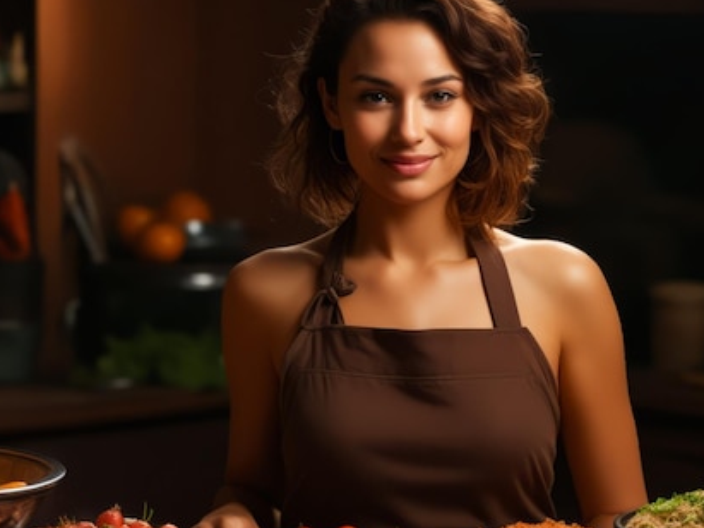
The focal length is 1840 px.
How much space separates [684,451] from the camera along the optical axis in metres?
4.64

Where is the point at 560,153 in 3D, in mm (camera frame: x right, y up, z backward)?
(571, 302, -5022)

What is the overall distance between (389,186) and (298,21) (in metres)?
2.77

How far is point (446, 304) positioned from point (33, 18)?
2.48 metres

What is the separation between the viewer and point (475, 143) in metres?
2.75

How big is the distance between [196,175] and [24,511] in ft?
10.8

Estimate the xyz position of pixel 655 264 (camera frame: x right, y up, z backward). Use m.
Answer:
(0.81, 0.00, -4.91)

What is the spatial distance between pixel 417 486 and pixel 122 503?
2.21 meters

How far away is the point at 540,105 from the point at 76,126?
2.48 m

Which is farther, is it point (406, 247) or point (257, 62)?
point (257, 62)

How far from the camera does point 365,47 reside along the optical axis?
258cm

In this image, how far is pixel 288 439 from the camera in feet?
8.86

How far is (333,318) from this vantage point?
2709mm

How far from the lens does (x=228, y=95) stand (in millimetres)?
5344

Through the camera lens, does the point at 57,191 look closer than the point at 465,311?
No

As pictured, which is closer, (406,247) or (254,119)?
(406,247)

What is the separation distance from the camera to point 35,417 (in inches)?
179

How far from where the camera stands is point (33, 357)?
15.8 ft

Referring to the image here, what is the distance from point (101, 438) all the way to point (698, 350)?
158 cm

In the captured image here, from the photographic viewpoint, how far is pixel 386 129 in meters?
2.52

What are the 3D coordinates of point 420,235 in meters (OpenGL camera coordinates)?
(0.10, 0.04, -2.72)
